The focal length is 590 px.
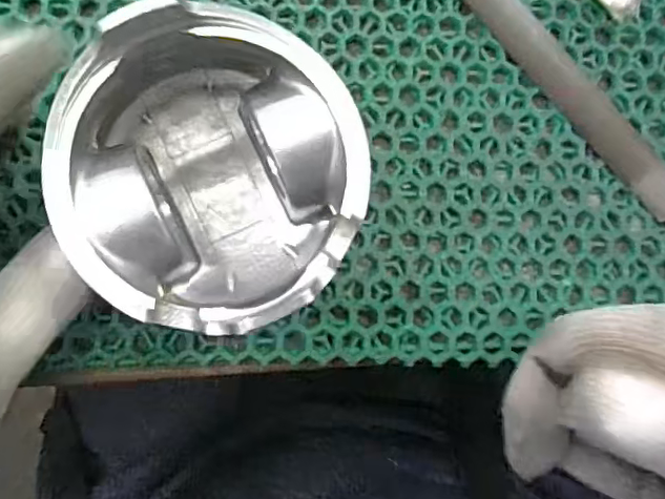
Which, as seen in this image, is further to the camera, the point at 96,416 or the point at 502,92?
the point at 96,416

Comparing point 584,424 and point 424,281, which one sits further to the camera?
point 424,281

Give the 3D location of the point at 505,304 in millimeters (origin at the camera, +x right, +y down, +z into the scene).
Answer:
(73, 23, 255)

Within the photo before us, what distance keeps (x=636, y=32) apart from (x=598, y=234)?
9.4 cm

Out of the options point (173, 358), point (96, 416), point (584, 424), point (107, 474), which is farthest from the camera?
point (96, 416)

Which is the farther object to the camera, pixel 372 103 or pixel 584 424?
pixel 372 103

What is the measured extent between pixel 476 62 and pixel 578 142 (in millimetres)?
57

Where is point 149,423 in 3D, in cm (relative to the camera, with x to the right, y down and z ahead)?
(-12.3, 11.6, 40.2)

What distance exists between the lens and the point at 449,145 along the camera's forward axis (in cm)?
25.4

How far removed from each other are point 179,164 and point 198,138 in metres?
0.012

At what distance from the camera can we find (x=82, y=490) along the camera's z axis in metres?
0.371

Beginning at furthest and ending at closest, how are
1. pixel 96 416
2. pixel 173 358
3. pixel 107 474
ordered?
pixel 96 416 → pixel 107 474 → pixel 173 358

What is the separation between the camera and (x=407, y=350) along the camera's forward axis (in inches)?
9.82

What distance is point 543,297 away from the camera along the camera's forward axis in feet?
0.845

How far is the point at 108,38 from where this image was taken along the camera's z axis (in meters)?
0.154

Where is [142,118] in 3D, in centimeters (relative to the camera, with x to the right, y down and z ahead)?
(-6.9, -4.8, 20.8)

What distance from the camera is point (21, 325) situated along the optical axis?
0.171 m

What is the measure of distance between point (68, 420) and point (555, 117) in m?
0.372

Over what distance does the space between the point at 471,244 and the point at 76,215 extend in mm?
160

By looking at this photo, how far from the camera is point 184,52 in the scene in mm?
186

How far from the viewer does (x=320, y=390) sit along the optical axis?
0.403 metres

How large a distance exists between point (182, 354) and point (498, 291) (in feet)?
0.440

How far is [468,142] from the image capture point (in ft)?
0.839
